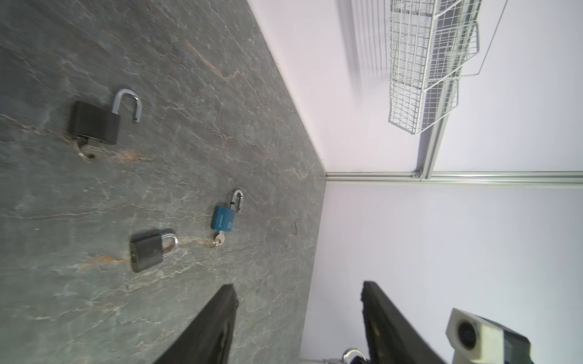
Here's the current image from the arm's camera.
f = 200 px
1. Should the end effector go left or right so it's aligned with the black padlock at (94, 123)? Format: JSON
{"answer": "left"}
2. Tell me the sideways offset of the blue padlock at (223, 216) relative to the end effector. Give it in inches. Format: JSON Use signs: + is right.
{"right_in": -4.4}
3. Suppose you drive the end effector forward by 2.3 inches. Would you still come up short of the black padlock at (94, 123)? Format: JSON
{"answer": true}
4. Forward gap along the tool axis between gripper tips and the blue padlock at (223, 216) (inches)? Format: JSON
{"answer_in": 8.3}
